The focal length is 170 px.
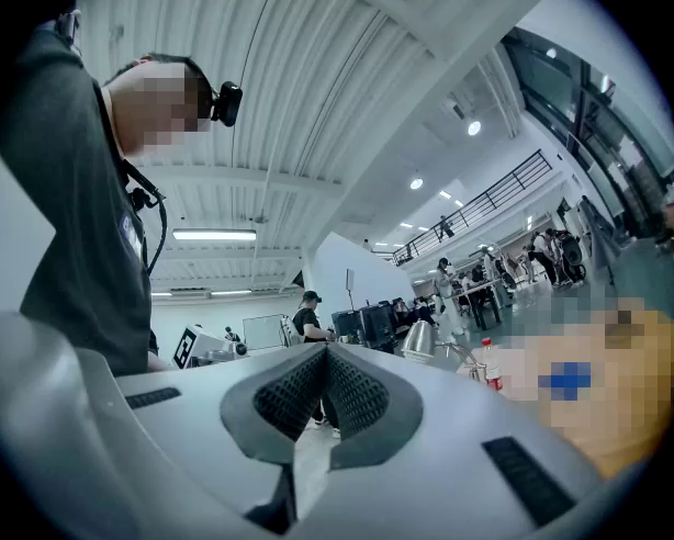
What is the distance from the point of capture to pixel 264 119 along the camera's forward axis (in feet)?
3.56

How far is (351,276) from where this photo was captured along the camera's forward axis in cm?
312.5

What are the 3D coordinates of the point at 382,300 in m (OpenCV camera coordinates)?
(1.209, 0.803, 4.291)

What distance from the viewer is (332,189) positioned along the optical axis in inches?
80.74

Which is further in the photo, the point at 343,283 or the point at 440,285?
the point at 343,283

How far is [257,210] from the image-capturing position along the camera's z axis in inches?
84.24

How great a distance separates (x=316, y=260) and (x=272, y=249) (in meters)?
0.96

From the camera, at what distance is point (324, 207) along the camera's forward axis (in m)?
2.45

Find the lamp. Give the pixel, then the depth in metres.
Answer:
(420, 338), 0.258 metres

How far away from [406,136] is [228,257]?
11.278 feet

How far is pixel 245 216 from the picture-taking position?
2.19 meters

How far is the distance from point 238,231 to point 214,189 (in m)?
0.62

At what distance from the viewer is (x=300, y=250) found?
3.63 meters

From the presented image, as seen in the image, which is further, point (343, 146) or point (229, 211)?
point (229, 211)

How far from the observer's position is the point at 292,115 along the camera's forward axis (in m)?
1.13

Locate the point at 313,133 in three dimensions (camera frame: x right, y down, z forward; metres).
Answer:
(-0.226, -1.362, 1.352)

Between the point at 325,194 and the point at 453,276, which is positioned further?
the point at 453,276

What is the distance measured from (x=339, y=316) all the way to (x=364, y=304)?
3.092ft
